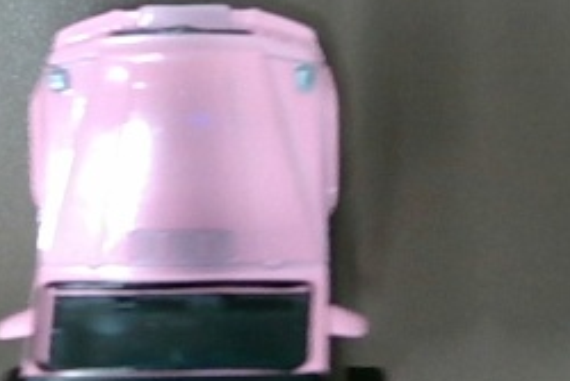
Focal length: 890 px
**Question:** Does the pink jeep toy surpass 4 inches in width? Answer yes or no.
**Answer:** no

